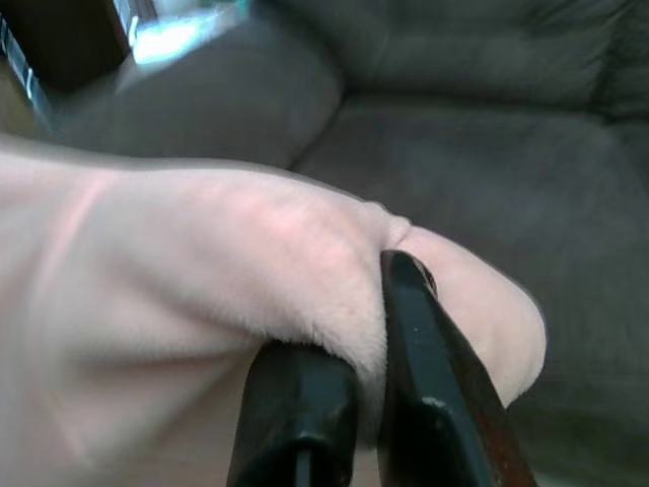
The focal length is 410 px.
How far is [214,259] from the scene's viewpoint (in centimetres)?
6.7

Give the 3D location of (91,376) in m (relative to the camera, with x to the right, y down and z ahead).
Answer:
(-0.044, 0.028, 0.078)

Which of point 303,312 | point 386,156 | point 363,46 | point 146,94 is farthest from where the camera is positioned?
point 363,46

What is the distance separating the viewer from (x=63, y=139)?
43.5cm

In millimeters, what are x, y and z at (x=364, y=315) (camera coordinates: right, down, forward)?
(6, 12, 61)

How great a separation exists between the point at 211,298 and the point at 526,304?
3.15 inches

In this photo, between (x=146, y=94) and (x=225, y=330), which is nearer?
(x=225, y=330)

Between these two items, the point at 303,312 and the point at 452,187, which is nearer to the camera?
the point at 303,312

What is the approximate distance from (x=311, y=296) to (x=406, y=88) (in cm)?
81.0

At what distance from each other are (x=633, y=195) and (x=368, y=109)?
17.74 inches

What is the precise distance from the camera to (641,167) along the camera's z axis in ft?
1.897

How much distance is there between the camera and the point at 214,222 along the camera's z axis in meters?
0.070

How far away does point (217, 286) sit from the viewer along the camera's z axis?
65 mm

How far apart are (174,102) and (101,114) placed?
0.082 metres

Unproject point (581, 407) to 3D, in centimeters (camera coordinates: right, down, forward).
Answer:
(26.7, 18.0, 41.2)

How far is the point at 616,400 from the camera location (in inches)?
15.79

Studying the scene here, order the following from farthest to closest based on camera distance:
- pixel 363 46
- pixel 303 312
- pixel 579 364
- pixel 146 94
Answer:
pixel 363 46
pixel 146 94
pixel 579 364
pixel 303 312

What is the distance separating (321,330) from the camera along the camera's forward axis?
5.9 cm

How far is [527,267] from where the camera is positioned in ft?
1.453

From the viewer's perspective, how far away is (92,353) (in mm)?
76

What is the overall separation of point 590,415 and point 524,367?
0.419m

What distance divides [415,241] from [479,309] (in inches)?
1.08

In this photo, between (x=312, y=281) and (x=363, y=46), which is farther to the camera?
(x=363, y=46)
